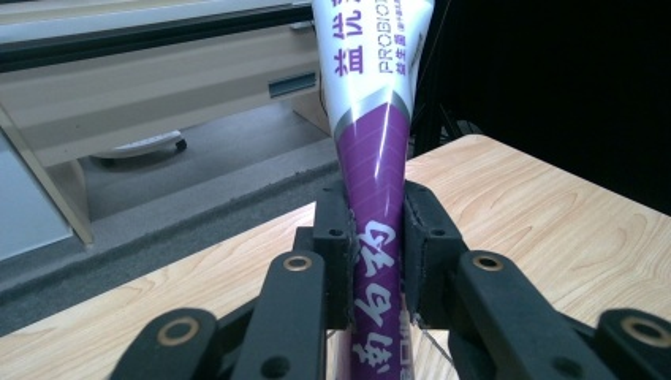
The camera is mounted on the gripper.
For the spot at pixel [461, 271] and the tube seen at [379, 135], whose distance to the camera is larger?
tube seen at [379, 135]

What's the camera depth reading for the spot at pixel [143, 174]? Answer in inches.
64.5

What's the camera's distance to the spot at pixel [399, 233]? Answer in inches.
3.6

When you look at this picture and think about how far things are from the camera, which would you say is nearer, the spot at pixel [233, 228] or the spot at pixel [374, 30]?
spot at pixel [374, 30]

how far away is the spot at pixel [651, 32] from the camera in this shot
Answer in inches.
30.3

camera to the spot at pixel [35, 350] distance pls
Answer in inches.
11.1

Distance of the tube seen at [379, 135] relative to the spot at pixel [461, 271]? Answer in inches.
1.6

